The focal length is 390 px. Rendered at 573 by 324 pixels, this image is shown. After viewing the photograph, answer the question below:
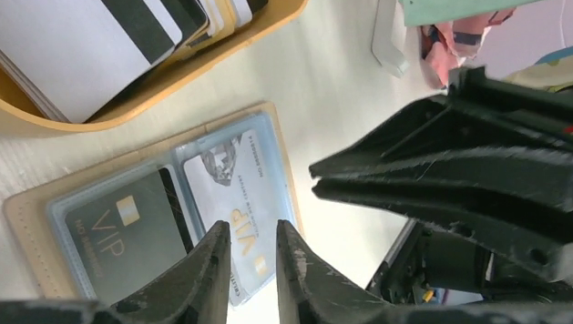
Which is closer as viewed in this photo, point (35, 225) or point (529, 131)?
point (35, 225)

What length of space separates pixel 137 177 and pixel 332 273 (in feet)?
0.356

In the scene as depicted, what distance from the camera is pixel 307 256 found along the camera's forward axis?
105 mm

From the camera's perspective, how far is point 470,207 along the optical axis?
0.627 feet

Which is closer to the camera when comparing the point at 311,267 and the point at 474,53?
the point at 311,267

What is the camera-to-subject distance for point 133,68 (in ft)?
0.462

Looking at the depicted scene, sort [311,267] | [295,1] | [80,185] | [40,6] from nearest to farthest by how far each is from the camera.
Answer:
[311,267]
[40,6]
[80,185]
[295,1]

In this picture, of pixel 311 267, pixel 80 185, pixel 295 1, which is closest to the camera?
pixel 311 267

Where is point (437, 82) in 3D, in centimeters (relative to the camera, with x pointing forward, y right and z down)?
(52.5, 19.3, -10.2)

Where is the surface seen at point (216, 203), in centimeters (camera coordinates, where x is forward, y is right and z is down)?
(20.0, -3.6, 2.1)

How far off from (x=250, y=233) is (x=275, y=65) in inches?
4.41

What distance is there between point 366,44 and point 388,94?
0.061 metres

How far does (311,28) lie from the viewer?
29.8 centimetres

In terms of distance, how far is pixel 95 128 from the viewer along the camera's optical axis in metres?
0.116

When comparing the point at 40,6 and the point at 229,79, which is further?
the point at 229,79

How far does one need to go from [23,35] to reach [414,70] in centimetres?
42.9

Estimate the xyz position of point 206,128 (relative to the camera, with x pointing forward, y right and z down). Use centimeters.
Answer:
(20.9, -4.3, -1.8)

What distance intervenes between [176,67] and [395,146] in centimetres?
11.7

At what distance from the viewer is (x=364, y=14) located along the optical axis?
1.229 feet

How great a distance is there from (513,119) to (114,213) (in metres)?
0.177

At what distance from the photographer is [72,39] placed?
0.127 m

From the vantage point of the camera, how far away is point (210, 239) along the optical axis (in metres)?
0.117

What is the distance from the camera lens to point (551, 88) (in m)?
0.269
